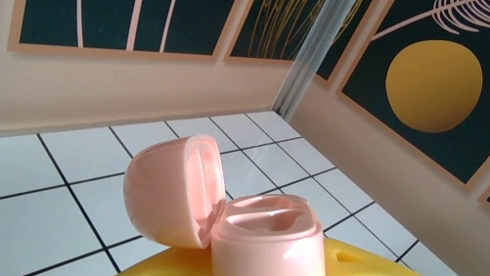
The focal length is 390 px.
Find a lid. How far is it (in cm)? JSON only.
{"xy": [175, 200], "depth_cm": 7.0}
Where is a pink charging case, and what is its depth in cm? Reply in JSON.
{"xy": [264, 239], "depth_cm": 6.4}
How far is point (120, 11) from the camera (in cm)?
51.7
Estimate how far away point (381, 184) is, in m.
0.805
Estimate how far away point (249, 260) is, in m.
0.063
